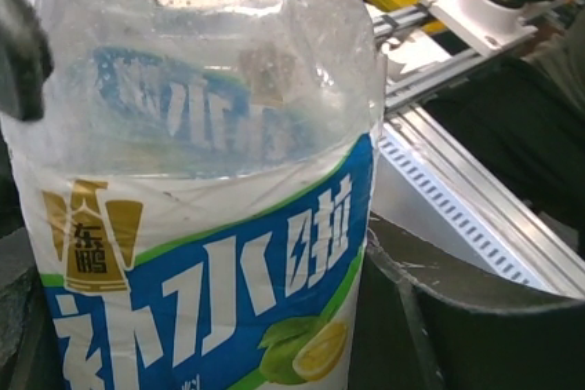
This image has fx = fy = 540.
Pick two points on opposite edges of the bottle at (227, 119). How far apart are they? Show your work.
True size ≈ 6.2 cm
Edges: (4, 119), (380, 119)
Size in pixels = 380 − 4 = 376 px
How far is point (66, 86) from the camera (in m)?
0.08
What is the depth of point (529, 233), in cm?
66.8
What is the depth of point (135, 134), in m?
0.08
